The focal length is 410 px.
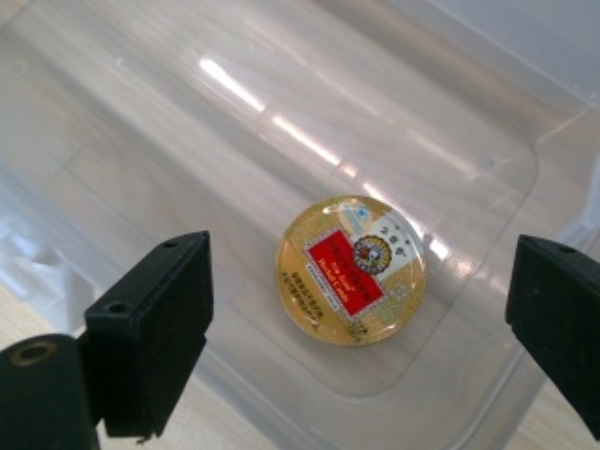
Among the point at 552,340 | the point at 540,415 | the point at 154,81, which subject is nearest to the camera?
the point at 552,340

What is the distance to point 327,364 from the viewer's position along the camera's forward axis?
0.20m

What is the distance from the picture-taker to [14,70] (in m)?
0.25

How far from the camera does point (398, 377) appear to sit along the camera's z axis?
0.20m

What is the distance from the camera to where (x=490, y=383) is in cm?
19.7

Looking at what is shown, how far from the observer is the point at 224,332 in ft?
0.69

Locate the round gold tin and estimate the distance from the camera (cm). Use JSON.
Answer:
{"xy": [351, 270], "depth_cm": 18.7}

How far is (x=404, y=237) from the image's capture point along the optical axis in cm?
18.9

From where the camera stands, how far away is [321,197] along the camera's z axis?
221 mm

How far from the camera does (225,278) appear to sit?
21.5 centimetres

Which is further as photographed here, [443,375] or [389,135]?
[389,135]

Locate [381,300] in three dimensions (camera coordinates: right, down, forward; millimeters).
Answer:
(37, 34, 184)

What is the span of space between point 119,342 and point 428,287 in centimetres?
17.4

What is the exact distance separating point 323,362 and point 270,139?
12.3 centimetres

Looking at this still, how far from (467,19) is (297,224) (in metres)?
0.17

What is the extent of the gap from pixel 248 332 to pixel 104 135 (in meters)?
0.14

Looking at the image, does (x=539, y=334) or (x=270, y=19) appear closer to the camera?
(x=539, y=334)

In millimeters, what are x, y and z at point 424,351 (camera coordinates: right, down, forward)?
(63, 64, 202)
